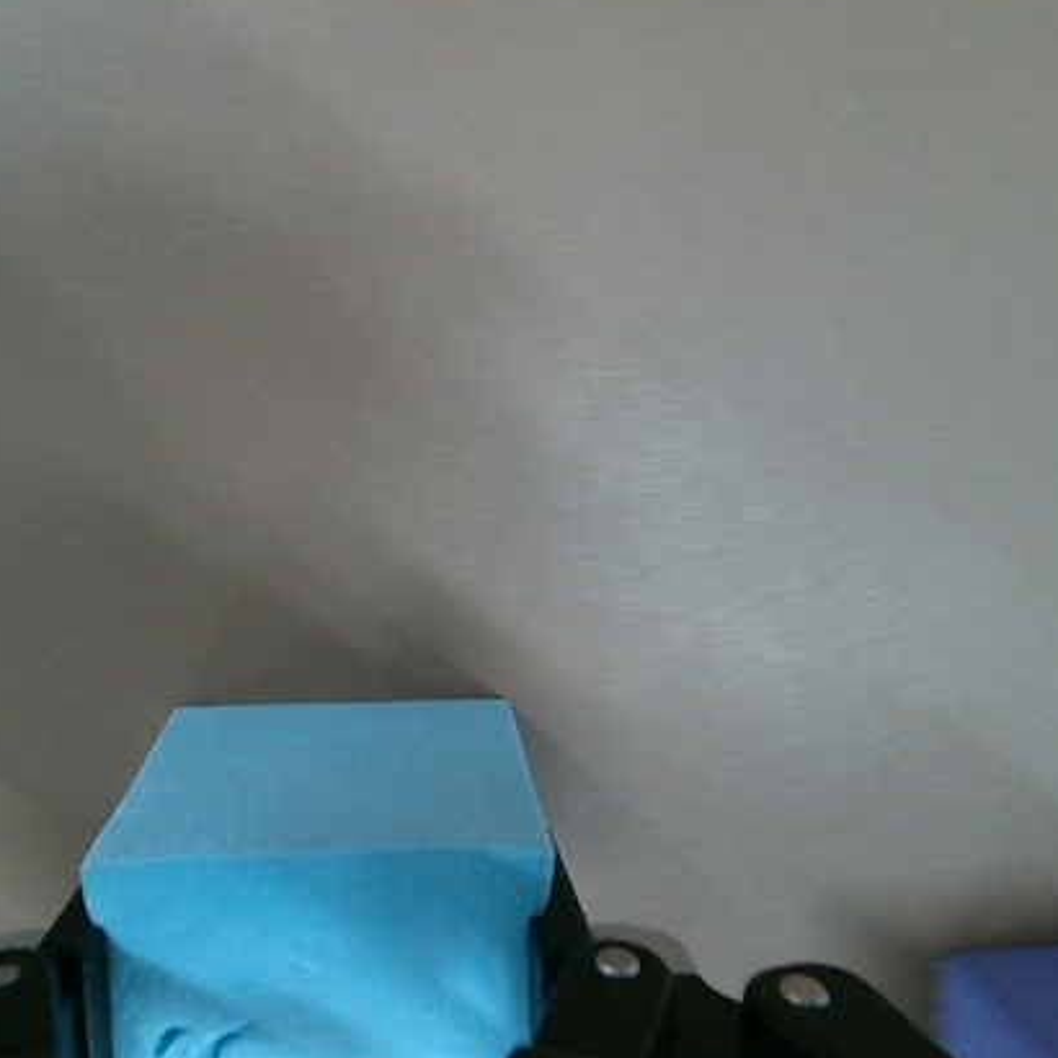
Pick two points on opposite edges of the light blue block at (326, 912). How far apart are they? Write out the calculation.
Actual span: about 5.6 cm
Edges: (91, 912), (538, 912)
Span in pixels = 538 - 91 = 447 px
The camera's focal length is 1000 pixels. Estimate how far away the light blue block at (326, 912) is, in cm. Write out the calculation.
Depth = focal length * actual span / span in pixels = 1000 * 5.6 / 447 = 12.5 cm
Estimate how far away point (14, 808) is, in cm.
17.8
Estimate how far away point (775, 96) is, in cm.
16.2
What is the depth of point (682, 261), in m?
0.166
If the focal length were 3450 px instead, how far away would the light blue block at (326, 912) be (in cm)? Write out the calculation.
Depth = focal length * actual span / span in pixels = 3450 * 5.6 / 447 = 43.2 cm
